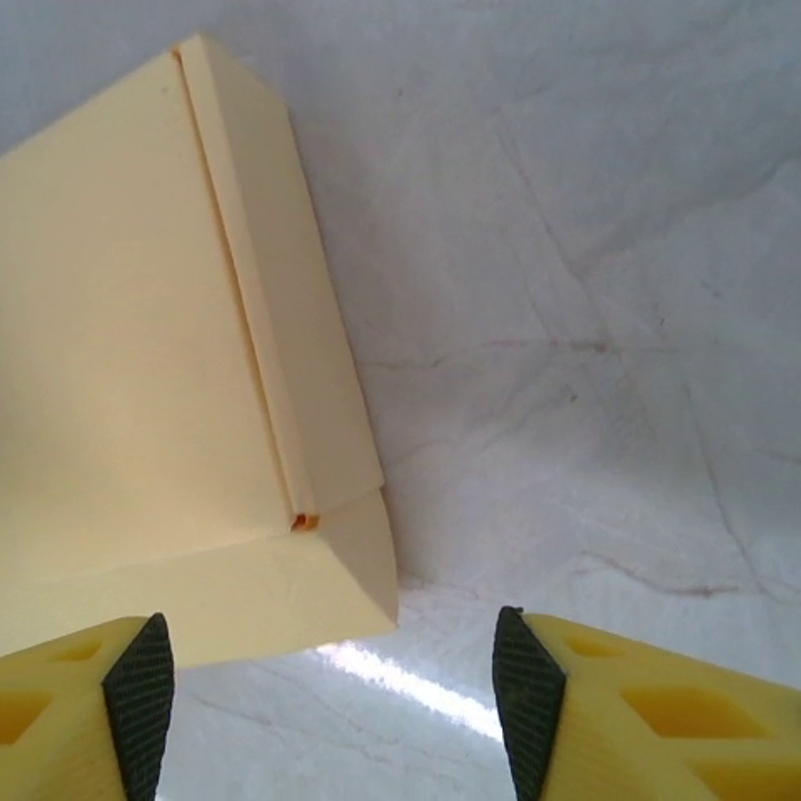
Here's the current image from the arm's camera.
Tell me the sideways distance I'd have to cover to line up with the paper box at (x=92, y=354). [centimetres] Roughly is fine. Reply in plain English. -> Relative to the jaws, the side-to-side position of the paper box at (x=92, y=354) is 5 cm to the left.
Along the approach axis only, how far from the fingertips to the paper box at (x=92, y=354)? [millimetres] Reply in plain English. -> The forward distance from the fingertips along the gripper's axis to the paper box at (x=92, y=354) is 67 mm.
